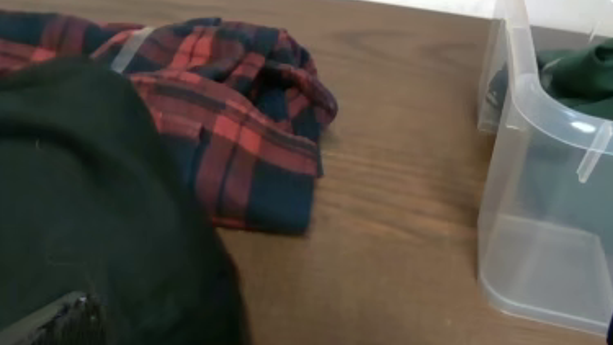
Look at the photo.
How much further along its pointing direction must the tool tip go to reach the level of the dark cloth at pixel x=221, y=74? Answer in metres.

approximately 0.24 m

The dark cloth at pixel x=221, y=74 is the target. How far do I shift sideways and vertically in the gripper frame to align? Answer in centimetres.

8 cm to the left, then 4 cm down

